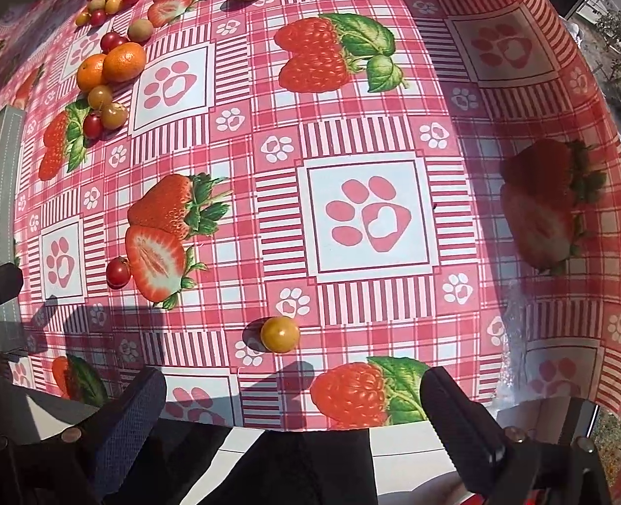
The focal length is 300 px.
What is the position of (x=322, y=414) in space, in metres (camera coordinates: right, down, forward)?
(0.009, 0.100, 0.169)

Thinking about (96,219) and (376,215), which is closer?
(376,215)

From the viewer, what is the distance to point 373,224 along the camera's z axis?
6.86 inches

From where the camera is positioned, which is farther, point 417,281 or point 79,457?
point 417,281

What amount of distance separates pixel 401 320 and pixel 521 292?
8.5 cm

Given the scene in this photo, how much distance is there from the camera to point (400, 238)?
17.2cm

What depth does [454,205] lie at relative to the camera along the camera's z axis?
0.554 feet

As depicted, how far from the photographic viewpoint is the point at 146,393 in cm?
8.4

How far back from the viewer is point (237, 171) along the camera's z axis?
0.607ft

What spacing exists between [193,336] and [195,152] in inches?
4.86

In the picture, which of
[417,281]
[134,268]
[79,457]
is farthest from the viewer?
[134,268]

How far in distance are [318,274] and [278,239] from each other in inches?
1.23

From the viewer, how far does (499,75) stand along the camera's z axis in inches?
6.29

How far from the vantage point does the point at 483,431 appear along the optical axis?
0.063 m

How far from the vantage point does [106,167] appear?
0.199m

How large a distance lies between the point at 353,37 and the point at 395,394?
24.6 cm

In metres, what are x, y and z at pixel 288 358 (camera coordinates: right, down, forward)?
(-0.013, 0.064, 0.175)

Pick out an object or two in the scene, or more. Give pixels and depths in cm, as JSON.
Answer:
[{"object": "lone red tomato", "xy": [119, 271], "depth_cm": 17.6}, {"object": "lone yellow tomato", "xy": [279, 334], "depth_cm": 15.8}]
